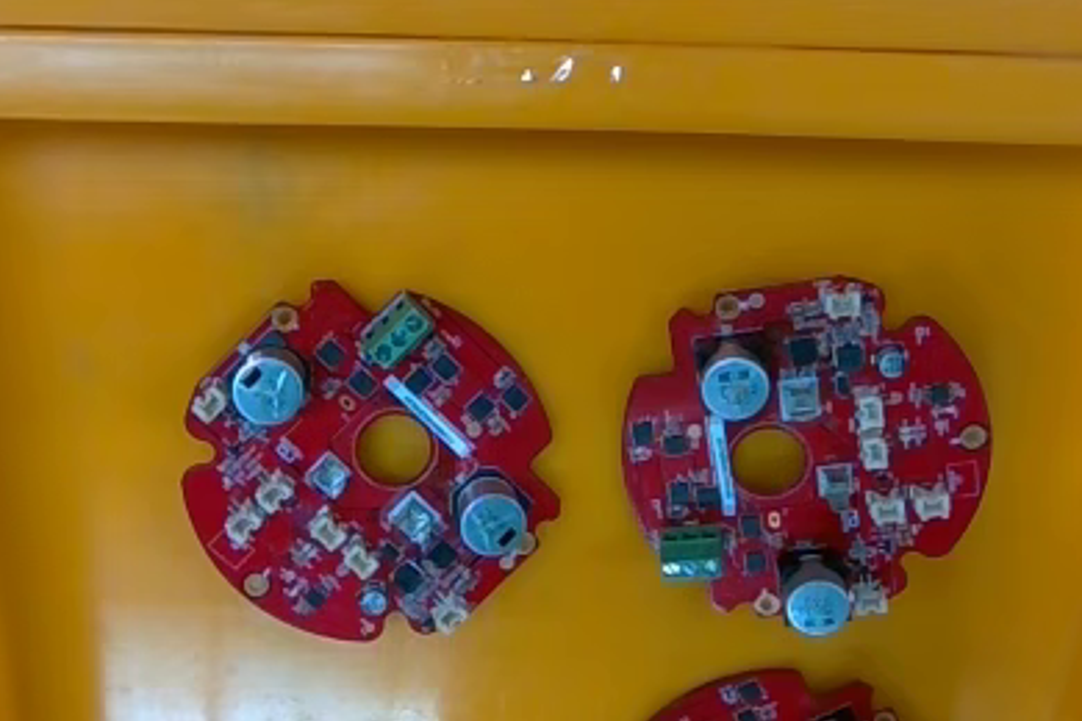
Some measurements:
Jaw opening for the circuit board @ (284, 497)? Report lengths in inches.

3.6 inches

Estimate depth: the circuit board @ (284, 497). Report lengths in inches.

10.6 inches

